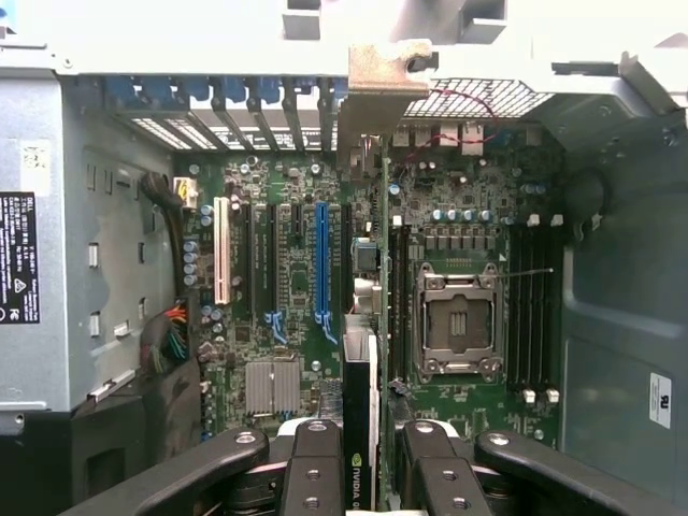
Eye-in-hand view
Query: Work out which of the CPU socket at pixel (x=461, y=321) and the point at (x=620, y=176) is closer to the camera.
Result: The point at (x=620, y=176).
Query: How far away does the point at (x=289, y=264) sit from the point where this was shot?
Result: 35.5 centimeters.
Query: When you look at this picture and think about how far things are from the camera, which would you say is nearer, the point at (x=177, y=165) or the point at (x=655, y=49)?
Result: The point at (x=655, y=49).
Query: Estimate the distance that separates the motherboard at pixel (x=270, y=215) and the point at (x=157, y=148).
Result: 9.8 centimeters.
